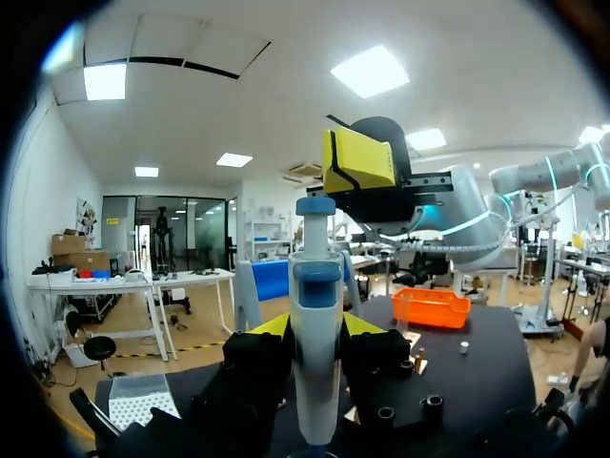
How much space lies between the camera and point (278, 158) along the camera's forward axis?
3805mm

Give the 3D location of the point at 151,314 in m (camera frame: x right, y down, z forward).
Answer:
(-1.354, 0.629, 1.181)

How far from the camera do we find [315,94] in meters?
1.875

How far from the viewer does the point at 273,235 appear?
17.559 feet

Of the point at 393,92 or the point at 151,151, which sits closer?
the point at 393,92

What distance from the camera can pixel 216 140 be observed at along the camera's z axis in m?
2.736

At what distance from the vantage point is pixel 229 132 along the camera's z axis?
2.543 metres

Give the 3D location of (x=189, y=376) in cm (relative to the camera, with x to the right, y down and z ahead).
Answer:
(-28.7, 31.6, 31.6)

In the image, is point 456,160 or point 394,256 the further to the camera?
point 456,160

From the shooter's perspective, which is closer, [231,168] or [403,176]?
[403,176]

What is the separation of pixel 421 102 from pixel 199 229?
600.4 centimetres

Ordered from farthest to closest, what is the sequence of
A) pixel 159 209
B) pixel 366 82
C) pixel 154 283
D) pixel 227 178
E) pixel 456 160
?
pixel 227 178 > pixel 456 160 > pixel 159 209 > pixel 366 82 > pixel 154 283

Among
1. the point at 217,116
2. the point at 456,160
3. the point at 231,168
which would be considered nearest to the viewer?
the point at 217,116

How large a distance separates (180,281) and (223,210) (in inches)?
195.49

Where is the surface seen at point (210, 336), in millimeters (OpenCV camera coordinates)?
(-1162, 1091, 1853)

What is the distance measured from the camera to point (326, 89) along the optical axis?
1.774 meters

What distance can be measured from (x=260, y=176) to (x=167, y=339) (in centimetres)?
428.4

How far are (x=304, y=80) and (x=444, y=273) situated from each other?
3.196 metres

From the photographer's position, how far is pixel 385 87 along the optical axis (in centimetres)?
157.9

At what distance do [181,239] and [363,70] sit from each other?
570.1 cm

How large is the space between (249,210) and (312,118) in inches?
127.04

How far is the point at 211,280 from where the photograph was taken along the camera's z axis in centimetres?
161.0

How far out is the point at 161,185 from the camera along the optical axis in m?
4.418
